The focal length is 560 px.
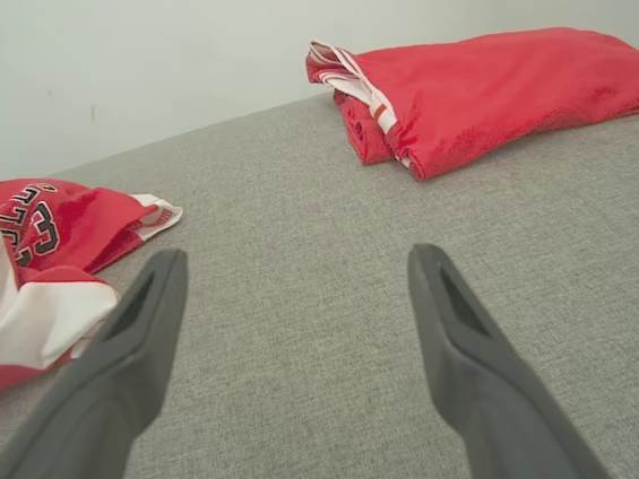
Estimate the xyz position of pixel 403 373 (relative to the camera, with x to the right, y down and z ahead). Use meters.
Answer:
(0.031, 0.050, 0.205)

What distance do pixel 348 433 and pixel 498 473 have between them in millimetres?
126

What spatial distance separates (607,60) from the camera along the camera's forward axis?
334mm

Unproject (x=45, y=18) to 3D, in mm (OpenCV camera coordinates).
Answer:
(-277, -224, 558)

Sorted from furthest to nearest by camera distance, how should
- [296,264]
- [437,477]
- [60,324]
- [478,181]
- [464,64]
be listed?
[464,64] > [478,181] > [296,264] > [60,324] > [437,477]

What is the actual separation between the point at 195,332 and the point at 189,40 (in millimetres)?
439

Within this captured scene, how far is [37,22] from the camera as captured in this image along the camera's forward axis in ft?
1.830

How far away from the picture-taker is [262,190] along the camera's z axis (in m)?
0.332

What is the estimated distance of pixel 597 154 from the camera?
0.295 meters

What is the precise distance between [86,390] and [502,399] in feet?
0.190

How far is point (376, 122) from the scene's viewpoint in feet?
1.070

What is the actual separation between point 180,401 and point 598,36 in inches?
14.87

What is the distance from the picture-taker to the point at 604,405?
181 mm

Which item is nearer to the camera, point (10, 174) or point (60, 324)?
point (60, 324)

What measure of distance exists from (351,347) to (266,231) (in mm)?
98

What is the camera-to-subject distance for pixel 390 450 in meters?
0.182

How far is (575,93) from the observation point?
31.4 cm

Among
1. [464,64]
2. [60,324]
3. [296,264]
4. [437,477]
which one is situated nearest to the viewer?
[437,477]

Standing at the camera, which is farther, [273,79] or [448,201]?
[273,79]

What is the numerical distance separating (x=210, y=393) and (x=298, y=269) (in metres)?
0.074

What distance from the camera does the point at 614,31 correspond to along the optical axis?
0.659 meters

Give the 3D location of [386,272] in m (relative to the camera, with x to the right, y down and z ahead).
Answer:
(0.030, 0.015, 0.250)

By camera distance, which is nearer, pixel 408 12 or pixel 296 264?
pixel 296 264
